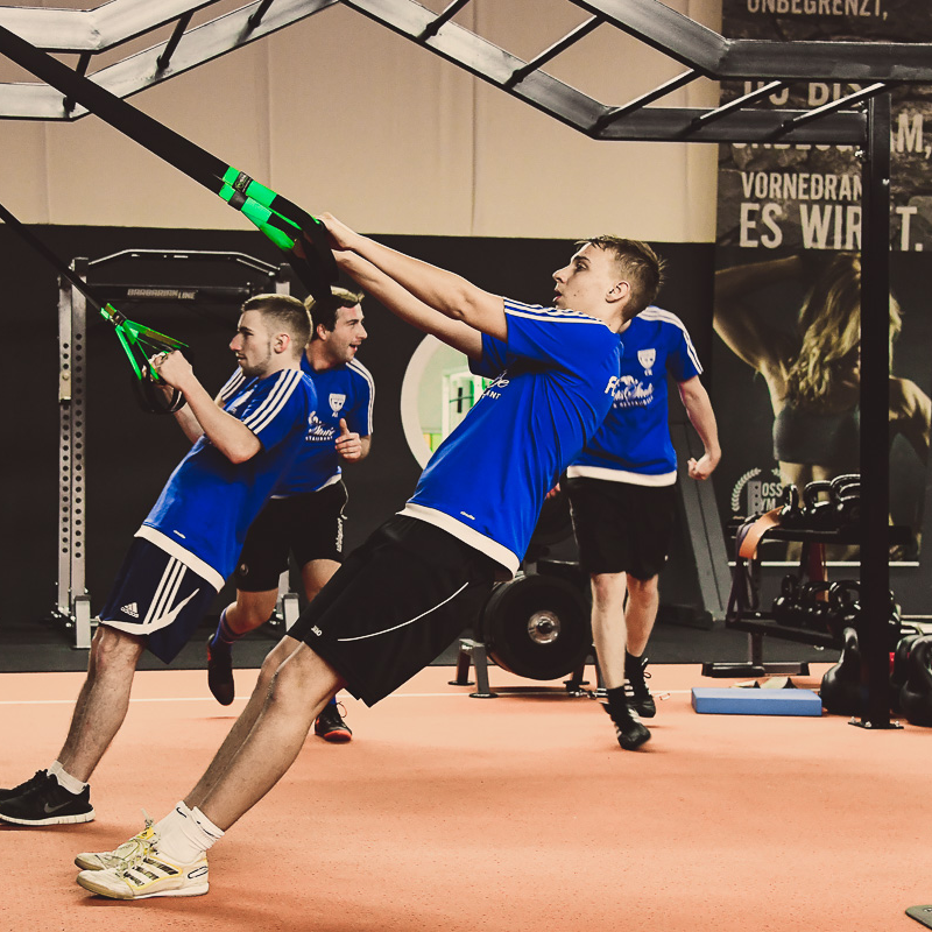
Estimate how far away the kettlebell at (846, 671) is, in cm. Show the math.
Edge pixels: (845, 627), (845, 715)
Actual size ~ 33.0 cm
Size in pixels = 715 - 627 = 88 px
Focal length ~ 1240 px
Depth = focal length * actual size / size in pixels = 1240 * 33.0 / 88 = 465.0 cm
